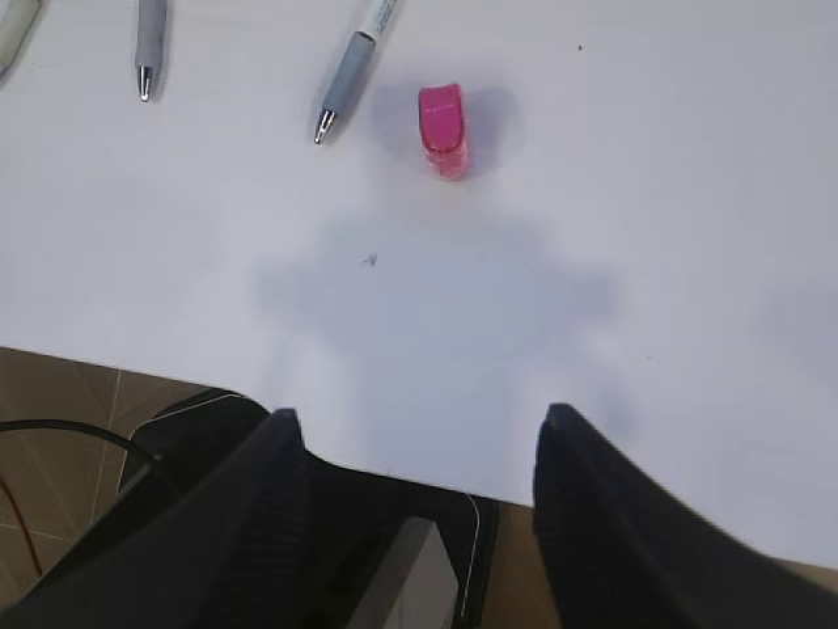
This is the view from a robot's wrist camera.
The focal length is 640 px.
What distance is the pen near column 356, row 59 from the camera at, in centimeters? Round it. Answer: Roughly 31 cm from the viewpoint.
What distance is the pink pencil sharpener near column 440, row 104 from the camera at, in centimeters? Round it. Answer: Roughly 28 cm from the viewpoint.
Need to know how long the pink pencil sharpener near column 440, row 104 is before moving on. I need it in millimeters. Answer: I'd say 40 mm.
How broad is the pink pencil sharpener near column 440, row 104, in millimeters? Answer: Probably around 18 mm.
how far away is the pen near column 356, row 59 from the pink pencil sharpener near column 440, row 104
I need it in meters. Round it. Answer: About 0.06 m.
